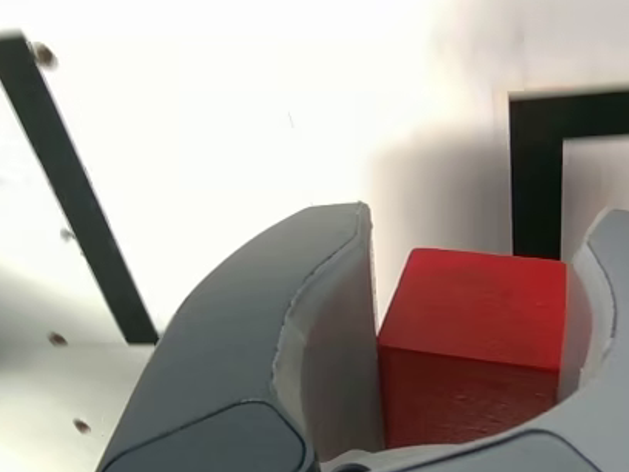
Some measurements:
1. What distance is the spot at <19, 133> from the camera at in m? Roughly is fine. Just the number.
0.26
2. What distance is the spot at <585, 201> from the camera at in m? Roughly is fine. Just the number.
0.21
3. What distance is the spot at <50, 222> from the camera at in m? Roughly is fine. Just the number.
0.28
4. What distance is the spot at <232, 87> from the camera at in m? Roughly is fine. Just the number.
0.22
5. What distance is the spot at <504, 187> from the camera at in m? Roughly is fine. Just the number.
0.22
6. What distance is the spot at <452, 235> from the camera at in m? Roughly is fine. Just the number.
0.23
